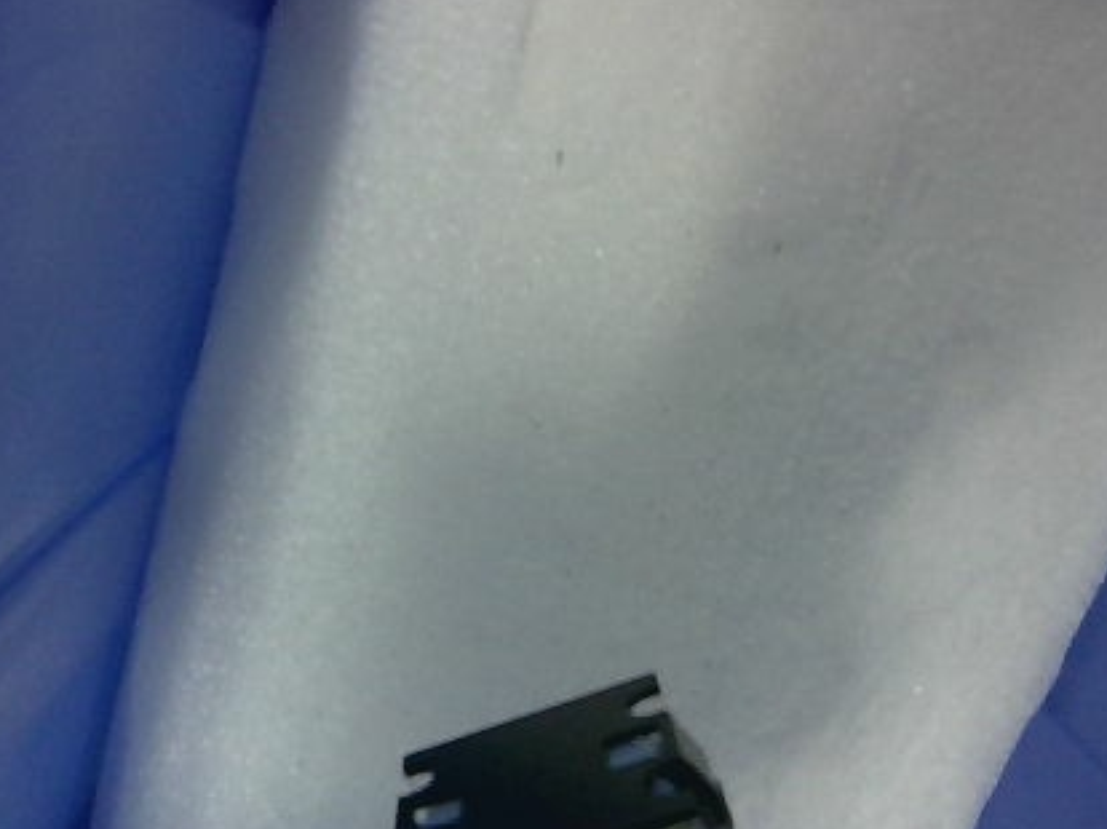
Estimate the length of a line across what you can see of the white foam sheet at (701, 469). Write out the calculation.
Physical span ≈ 16.7 cm
Edges: (204, 358), (1106, 561)
Span in pixels = √((1106 − 204)² + (561 − 358)²) = 925 px
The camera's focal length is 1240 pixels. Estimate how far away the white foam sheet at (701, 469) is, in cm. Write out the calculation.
Depth = focal length × physical span / span in pixels = 1240 × 16.7 / 925 = 22.4 cm
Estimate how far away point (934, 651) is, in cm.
23.2
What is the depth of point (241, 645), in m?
0.230
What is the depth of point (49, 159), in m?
0.128
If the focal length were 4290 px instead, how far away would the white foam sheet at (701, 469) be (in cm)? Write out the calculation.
Depth = focal length × physical span / span in pixels = 4290 × 16.7 / 925 = 77.5 cm
